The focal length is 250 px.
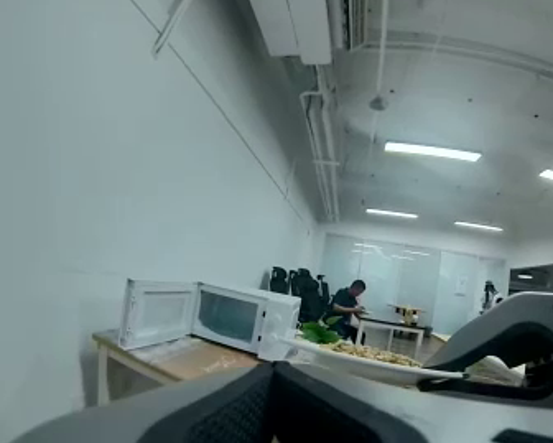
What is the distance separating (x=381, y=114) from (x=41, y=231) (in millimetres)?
4114

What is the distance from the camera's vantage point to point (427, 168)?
15.108 ft

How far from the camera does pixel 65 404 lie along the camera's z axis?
2.168 feet

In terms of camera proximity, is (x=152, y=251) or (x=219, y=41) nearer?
(x=152, y=251)

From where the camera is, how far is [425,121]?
3.392 meters

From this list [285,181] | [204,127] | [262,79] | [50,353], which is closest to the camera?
[50,353]

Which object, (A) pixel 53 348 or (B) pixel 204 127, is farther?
(B) pixel 204 127

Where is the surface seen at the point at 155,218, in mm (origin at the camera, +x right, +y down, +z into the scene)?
(-620, -25, 1197)

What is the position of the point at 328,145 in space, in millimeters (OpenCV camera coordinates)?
(648, -955, 3052)

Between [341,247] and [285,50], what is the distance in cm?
471.8

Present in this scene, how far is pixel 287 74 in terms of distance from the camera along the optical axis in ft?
9.168

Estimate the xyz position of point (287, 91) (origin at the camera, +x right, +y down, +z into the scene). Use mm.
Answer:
(144, -1675, 3036)

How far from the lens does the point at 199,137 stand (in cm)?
148.5

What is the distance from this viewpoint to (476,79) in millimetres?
2337

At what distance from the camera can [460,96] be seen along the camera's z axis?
2699mm

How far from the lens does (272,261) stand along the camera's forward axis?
127.11 inches

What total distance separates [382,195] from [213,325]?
220.31 inches

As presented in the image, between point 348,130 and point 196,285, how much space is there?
13.034ft

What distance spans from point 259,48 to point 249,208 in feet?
5.139

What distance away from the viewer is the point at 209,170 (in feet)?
5.353

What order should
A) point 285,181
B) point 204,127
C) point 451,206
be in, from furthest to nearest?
point 451,206 → point 285,181 → point 204,127

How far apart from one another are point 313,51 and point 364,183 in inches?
178.18
